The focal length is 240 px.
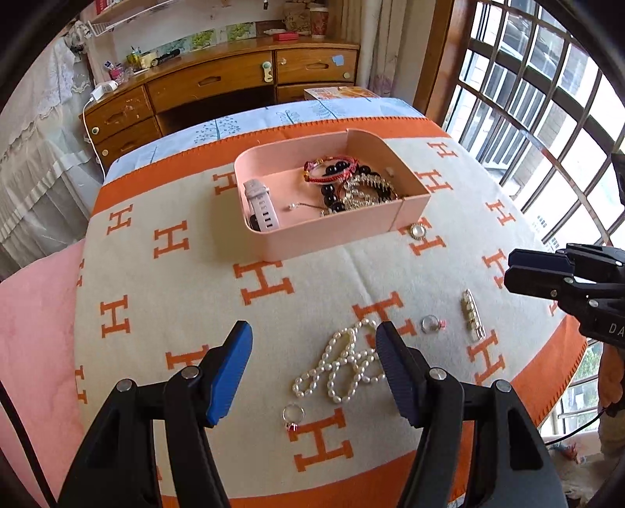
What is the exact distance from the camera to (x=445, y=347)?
0.611 ft

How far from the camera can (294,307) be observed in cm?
20.6

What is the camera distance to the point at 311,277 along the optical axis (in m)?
0.220

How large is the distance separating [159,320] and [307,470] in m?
0.188

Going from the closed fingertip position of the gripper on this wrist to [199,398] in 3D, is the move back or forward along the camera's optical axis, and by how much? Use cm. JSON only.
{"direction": "back", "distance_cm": 6.5}

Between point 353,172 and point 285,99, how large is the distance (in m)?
0.818

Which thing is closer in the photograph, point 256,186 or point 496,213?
point 256,186

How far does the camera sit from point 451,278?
0.221 meters

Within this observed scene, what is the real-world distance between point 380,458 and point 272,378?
0.114 meters

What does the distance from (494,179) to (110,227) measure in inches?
24.45

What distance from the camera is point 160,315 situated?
197 millimetres

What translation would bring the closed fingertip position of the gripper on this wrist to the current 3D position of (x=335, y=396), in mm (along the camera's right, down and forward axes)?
(20, 68, 37)

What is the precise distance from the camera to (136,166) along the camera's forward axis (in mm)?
318

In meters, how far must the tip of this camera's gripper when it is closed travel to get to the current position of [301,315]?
0.073

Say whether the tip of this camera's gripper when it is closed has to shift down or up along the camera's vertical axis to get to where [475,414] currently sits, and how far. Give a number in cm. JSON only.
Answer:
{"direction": "down", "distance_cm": 1.7}

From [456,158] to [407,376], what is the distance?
1.332 feet

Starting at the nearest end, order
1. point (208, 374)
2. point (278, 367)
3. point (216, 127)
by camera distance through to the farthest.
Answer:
point (208, 374) < point (278, 367) < point (216, 127)

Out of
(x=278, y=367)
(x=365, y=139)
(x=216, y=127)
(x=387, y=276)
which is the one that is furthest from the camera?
(x=216, y=127)

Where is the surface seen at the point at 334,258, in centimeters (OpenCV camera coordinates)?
(2.3, -0.7, 23.0)

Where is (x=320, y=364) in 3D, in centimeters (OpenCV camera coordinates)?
(0.8, 7.9, 18.1)

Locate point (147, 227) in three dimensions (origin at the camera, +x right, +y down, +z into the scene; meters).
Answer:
(-0.206, -0.047, 0.248)

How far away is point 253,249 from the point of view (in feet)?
0.707

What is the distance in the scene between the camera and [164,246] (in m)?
0.235

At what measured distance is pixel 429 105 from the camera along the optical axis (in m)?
0.673

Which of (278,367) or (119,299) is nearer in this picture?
(278,367)

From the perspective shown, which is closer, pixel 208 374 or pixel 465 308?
pixel 208 374

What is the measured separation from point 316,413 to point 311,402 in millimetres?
10
